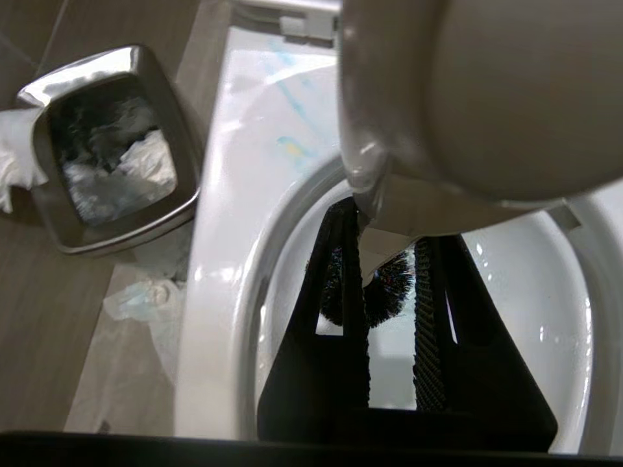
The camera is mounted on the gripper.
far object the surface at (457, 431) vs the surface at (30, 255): the surface at (30, 255)
